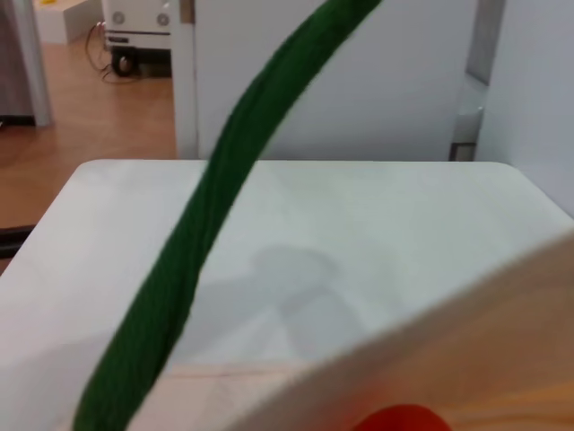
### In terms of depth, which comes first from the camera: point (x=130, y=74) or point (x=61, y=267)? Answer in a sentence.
The closer one is point (x=61, y=267).

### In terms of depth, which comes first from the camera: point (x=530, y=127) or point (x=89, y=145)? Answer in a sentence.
The closer one is point (x=530, y=127).

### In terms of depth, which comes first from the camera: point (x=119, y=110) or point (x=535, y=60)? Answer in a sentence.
The closer one is point (x=535, y=60).

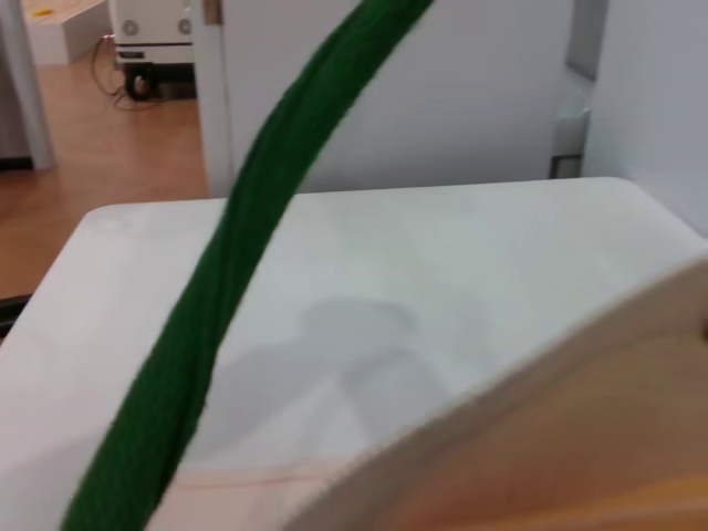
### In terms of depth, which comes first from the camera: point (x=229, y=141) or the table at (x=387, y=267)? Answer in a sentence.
The closer one is the table at (x=387, y=267).

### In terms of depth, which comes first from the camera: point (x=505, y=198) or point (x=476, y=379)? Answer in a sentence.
The closer one is point (x=476, y=379).

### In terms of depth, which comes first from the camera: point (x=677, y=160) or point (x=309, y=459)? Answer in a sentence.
The closer one is point (x=309, y=459).

